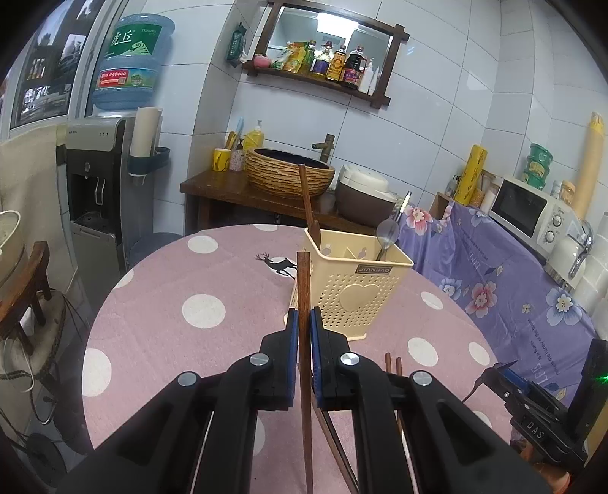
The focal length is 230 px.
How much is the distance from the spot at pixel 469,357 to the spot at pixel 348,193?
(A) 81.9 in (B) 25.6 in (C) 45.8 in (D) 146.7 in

B

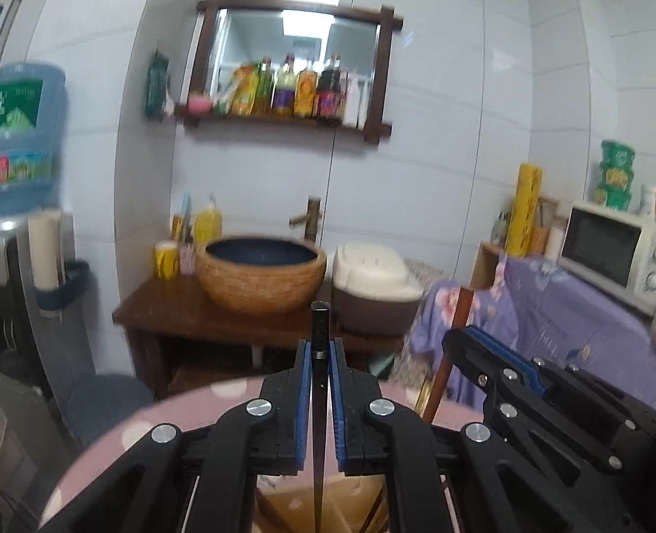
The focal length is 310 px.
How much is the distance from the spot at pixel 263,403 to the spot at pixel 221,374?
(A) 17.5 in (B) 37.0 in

B

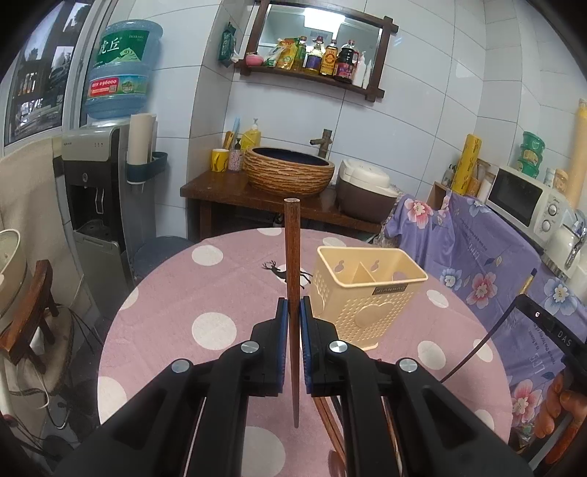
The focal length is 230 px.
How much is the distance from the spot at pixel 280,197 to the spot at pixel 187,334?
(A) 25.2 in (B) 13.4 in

A

